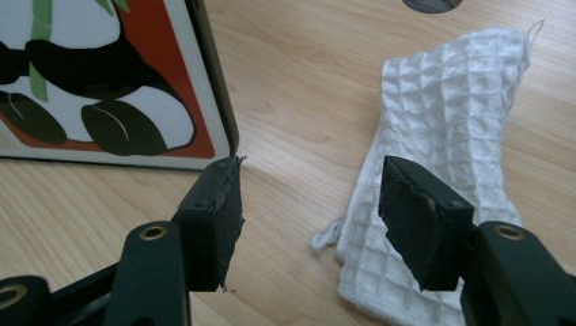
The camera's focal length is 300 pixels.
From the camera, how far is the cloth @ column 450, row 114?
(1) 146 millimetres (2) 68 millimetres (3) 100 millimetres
1
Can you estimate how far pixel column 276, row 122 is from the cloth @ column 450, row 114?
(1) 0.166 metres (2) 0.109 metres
2
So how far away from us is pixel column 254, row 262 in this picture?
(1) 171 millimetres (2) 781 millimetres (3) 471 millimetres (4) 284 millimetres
1
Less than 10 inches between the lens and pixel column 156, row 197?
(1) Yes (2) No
1
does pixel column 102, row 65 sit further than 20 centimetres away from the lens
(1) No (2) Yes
1
